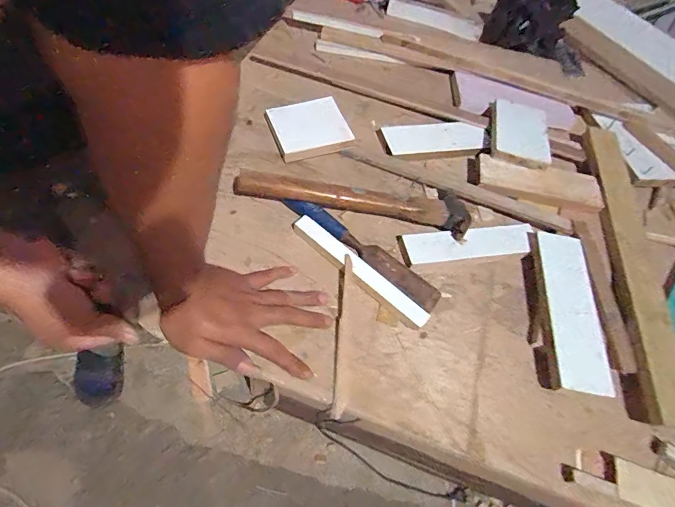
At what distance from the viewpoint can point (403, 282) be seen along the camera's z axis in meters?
0.508

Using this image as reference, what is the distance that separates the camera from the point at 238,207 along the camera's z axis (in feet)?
1.760

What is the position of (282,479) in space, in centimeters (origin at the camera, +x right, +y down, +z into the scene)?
(-14.1, 57.7, 102.5)

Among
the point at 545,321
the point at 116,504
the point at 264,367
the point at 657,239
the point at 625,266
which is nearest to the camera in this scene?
the point at 264,367

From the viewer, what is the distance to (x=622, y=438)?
448mm

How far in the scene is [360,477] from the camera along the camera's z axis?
1.042 metres

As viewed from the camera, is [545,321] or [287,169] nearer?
[545,321]

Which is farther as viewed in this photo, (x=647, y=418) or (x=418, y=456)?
(x=418, y=456)

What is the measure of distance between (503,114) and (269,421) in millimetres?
942

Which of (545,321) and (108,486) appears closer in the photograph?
(545,321)

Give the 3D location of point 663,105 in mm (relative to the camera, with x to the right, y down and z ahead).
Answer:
(620, -281, 762)

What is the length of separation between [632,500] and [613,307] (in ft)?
0.704

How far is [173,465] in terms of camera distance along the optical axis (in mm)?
1036

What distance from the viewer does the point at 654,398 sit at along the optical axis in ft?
1.459

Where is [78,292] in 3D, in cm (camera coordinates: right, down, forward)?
(-23.6, 3.5, 36.5)

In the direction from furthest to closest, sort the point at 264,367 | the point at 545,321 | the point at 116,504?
the point at 116,504, the point at 545,321, the point at 264,367

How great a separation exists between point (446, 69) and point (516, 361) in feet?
1.760

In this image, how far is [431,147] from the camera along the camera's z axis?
2.138ft

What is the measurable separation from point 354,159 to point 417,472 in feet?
2.847

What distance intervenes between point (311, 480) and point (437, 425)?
0.736 meters

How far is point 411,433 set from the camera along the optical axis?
0.425 metres

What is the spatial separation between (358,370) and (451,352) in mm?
116

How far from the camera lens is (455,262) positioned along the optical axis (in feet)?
1.759
